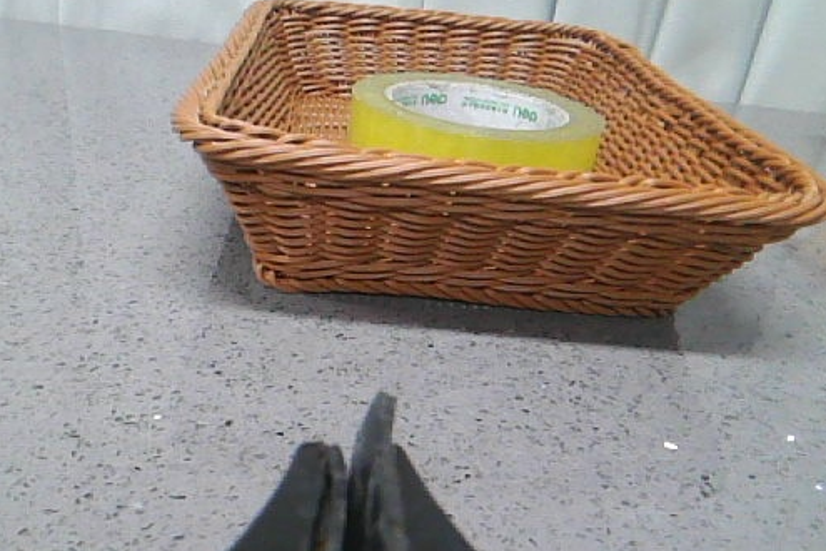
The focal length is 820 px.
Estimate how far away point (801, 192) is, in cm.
29.4
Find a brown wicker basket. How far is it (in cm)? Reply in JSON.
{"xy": [684, 194], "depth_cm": 27.4}
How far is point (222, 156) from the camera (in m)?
0.269
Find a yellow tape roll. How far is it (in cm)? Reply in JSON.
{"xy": [459, 127], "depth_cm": 32.1}
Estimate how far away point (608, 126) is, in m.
0.477
